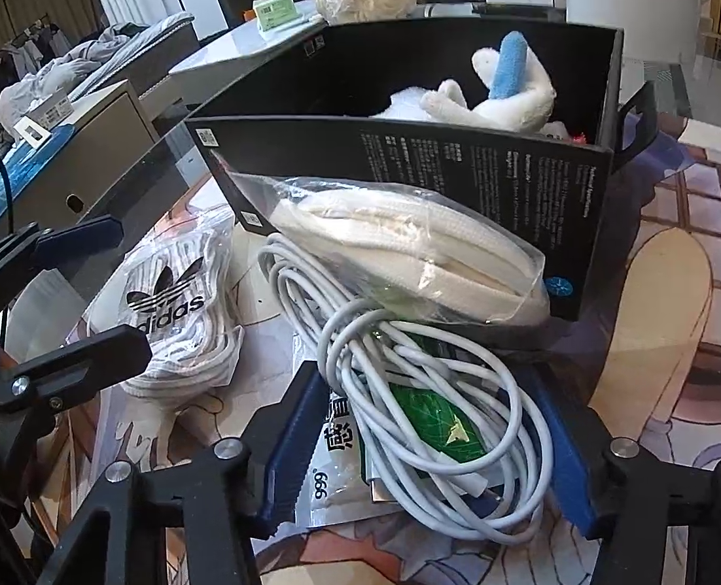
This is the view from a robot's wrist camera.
Report the point-to-point distance between the point at (x=454, y=93) and the printed white packet at pixel (x=335, y=467). 14.9 cm
What distance separates the printed white packet at pixel (x=335, y=467) from the camera? 12.3 cm
distance from camera to the green packet at pixel (x=439, y=421)? 10.3 cm
